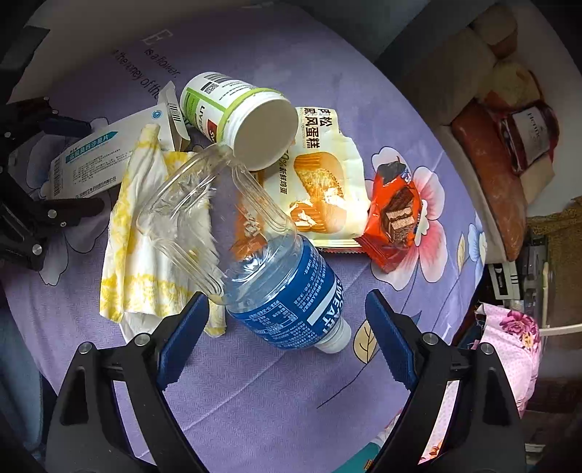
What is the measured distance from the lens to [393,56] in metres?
0.367

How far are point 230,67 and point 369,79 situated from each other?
0.191 m

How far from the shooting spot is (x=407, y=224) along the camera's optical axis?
166 mm

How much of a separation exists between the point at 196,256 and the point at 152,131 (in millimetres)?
88

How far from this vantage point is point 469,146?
536 millimetres

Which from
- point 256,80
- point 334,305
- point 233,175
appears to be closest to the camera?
point 233,175

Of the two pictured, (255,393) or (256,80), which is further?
(256,80)

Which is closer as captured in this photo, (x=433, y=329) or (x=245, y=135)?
(x=245, y=135)

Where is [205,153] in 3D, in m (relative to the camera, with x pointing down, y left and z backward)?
(-0.037, 0.038, -0.094)

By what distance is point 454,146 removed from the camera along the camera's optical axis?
1.913ft

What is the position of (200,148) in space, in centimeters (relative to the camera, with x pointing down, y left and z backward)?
(-7.2, 7.3, -16.8)

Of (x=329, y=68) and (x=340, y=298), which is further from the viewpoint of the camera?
(x=329, y=68)

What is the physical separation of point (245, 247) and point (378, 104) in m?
0.263

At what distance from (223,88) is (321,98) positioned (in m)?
0.138

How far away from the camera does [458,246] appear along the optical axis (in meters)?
0.247

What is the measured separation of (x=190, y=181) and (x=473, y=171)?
874 mm

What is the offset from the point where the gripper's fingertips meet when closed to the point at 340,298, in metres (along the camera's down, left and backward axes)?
(0.002, -0.031, -0.001)

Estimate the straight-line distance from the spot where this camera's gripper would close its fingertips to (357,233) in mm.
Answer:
73

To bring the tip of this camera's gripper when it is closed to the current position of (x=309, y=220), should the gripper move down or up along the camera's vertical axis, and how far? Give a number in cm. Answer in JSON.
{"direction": "up", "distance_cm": 4.7}

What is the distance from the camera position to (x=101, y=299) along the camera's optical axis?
9.0 cm

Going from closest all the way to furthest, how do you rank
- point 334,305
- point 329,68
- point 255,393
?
point 334,305, point 255,393, point 329,68

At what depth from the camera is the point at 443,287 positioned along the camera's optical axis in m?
0.228

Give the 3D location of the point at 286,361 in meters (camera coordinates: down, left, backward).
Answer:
(0.105, 0.001, -0.164)

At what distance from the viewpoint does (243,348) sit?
0.515 feet

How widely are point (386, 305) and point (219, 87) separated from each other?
0.161 m

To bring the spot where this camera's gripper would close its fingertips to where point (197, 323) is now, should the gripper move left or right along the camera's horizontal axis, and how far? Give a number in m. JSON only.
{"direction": "left", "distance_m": 0.043}

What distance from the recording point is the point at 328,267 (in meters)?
0.131
